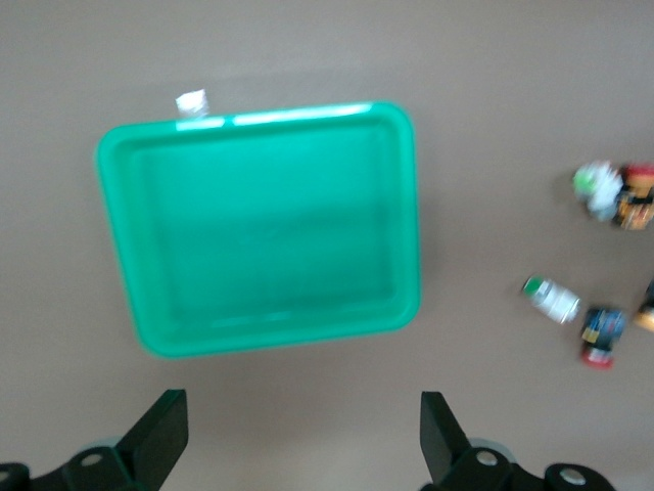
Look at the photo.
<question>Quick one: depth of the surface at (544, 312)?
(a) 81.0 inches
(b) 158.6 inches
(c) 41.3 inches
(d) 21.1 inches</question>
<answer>d</answer>
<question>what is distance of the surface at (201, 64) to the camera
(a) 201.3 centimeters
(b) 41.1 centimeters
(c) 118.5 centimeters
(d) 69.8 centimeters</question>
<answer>b</answer>
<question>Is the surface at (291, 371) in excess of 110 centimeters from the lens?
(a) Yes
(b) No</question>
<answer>b</answer>
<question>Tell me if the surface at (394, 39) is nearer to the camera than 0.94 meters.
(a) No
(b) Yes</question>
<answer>b</answer>
